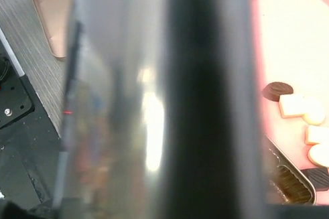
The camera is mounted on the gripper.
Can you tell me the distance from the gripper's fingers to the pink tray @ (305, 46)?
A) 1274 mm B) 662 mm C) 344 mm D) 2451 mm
C)
